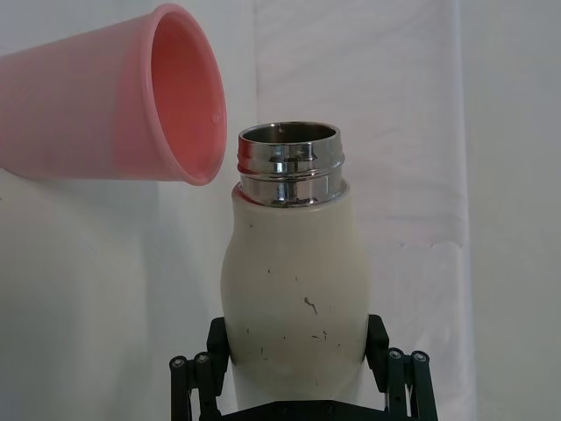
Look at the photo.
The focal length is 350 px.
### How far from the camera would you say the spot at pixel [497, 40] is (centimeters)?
56.1 centimeters from the camera.

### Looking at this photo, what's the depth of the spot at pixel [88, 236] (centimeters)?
18.9 centimeters, roughly.

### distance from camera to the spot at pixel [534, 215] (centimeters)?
The spot at pixel [534, 215] sits about 55.4 centimeters away.

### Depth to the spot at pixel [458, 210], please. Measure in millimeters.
Approximately 480 millimeters.

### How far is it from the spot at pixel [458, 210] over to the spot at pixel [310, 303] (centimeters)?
Around 42.3 centimeters.

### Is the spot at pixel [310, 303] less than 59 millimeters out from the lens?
no

